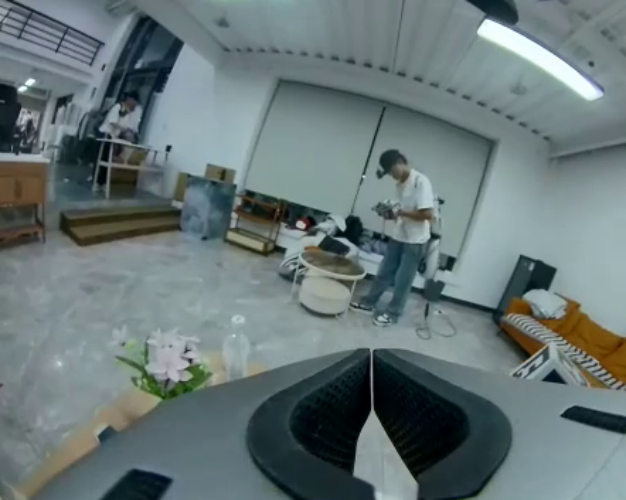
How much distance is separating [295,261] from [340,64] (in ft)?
9.362

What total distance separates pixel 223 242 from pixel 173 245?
687 mm

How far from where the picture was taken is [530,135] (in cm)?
189.1

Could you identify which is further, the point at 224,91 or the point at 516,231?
the point at 224,91

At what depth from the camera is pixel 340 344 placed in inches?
59.52

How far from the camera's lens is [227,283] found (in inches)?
79.06

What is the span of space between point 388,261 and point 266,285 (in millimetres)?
1232

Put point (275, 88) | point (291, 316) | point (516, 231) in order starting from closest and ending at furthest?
1. point (291, 316)
2. point (516, 231)
3. point (275, 88)

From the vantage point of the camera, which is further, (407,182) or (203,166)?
(203,166)

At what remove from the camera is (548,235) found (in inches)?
74.95

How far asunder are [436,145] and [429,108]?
54.5cm

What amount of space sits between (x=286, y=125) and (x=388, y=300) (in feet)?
9.611

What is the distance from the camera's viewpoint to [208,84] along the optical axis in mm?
3113

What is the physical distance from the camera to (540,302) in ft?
4.853

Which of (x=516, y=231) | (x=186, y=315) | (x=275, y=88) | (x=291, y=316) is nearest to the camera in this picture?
(x=186, y=315)

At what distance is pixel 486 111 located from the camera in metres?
2.056

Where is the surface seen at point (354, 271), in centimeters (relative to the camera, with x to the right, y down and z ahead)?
(36.6, 19.1, 187.6)

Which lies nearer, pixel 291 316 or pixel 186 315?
pixel 186 315

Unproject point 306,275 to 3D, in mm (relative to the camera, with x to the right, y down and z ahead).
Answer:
(-71, 270, 2298)

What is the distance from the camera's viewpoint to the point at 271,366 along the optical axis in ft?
3.958

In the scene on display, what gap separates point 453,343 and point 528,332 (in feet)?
2.614

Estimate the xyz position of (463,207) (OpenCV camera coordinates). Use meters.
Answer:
(2.188, -0.639, 2.603)

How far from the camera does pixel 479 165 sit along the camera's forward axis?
2.416 m
